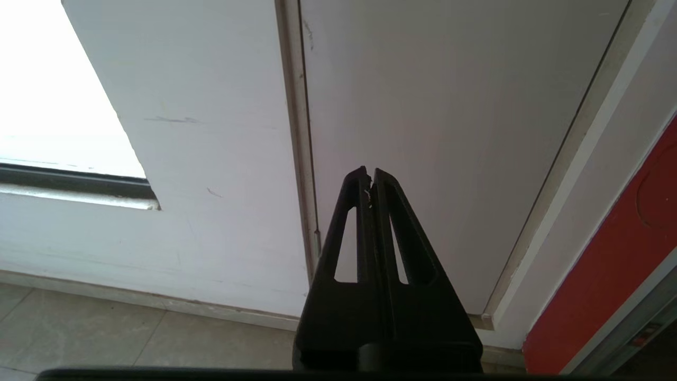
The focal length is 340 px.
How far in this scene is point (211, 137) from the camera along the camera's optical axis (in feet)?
2.480

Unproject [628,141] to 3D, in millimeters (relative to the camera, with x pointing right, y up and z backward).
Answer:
(512, 92, -597)

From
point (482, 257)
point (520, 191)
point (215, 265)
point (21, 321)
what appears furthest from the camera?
point (21, 321)

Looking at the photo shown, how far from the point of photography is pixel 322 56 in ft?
2.100

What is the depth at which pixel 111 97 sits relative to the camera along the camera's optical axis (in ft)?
2.388

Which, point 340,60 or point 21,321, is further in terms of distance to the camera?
point 21,321

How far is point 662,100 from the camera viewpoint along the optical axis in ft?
1.795

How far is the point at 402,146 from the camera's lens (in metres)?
0.727

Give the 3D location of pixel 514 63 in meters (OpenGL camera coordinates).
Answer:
(0.306, 0.225, -0.589)

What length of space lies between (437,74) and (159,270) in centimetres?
103.2

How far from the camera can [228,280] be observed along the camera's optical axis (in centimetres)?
110.3

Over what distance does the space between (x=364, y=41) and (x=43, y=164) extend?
3.272 feet

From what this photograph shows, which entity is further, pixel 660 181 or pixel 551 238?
pixel 551 238

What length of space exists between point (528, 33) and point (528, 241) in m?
0.479

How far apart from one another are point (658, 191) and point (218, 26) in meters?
0.802

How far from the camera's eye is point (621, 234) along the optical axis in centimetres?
64.3

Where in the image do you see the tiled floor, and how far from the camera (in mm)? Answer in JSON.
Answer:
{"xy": [131, 334], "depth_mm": 1205}

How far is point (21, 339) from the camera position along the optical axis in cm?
120.1
